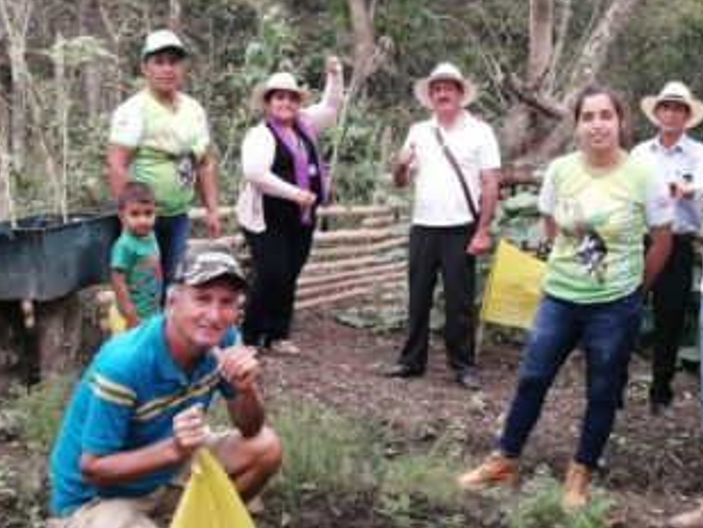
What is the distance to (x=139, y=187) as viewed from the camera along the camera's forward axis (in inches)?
173

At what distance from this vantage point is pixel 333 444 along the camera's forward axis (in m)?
3.90

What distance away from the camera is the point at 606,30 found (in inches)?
435

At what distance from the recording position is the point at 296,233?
5.50m

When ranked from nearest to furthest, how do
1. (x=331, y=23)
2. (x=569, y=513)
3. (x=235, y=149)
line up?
1. (x=569, y=513)
2. (x=235, y=149)
3. (x=331, y=23)

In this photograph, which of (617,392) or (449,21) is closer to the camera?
(617,392)

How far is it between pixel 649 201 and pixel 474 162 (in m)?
1.45

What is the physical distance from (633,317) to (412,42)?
10.1m

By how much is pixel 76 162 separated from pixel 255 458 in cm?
377

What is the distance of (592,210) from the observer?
380cm

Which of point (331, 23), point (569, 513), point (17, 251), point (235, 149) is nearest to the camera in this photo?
point (569, 513)

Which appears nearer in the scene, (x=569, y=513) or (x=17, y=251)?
(x=569, y=513)

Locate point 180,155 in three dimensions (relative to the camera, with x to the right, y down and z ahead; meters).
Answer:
(-0.72, -0.46, 4.80)

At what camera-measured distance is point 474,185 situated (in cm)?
522

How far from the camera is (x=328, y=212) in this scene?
7861 millimetres

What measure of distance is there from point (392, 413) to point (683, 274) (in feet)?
5.09

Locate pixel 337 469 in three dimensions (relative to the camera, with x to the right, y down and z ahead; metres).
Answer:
(-0.04, 0.70, 3.82)

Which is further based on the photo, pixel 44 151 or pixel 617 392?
pixel 44 151

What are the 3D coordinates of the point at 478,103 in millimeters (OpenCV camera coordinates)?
(1569, -1977, 13635)

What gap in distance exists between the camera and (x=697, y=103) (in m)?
5.15

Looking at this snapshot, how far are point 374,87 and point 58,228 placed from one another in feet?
33.6

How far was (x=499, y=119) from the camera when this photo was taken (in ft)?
43.3

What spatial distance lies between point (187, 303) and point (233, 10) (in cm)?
1213
